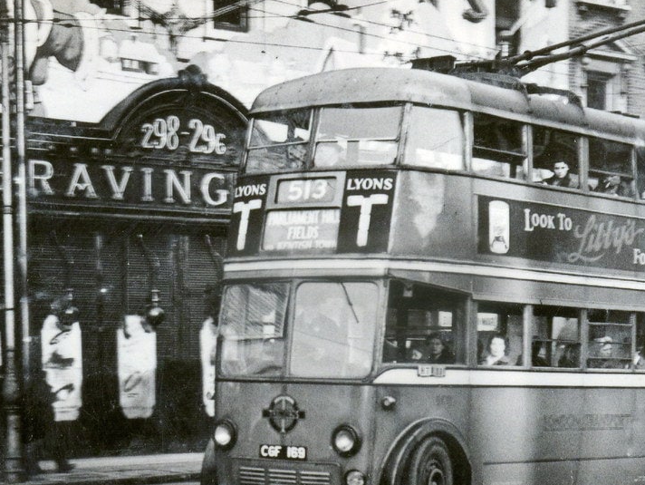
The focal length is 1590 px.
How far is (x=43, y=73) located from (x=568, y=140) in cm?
908

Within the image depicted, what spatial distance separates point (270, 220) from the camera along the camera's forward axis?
14345mm

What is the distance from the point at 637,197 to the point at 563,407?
102 inches

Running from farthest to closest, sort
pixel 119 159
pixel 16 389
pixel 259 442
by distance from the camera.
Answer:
pixel 119 159, pixel 16 389, pixel 259 442

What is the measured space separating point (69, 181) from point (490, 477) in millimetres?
9975

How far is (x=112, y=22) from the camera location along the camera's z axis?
2275cm

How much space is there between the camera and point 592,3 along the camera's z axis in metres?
26.3

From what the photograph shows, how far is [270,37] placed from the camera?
2450 cm

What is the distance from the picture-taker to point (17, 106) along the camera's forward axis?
19453 mm

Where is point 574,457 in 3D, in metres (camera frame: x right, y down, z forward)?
(2.50, 2.13, 15.67)

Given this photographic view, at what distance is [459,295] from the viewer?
14.2m

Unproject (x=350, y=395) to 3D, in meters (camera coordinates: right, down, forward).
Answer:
(0.24, 1.31, 13.59)

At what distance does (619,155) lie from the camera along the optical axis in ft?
53.9

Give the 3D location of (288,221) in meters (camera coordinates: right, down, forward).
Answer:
(-0.30, -0.19, 14.21)

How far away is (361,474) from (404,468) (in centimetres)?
43

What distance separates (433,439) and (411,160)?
246 cm

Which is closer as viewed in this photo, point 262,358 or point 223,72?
point 262,358

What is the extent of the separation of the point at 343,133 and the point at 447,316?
1.89m

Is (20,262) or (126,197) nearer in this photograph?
(20,262)

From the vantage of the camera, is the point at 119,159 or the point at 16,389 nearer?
the point at 16,389

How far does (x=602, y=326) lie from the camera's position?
634 inches

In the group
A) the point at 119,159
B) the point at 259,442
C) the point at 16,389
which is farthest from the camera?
the point at 119,159

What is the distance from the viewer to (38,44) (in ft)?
72.3
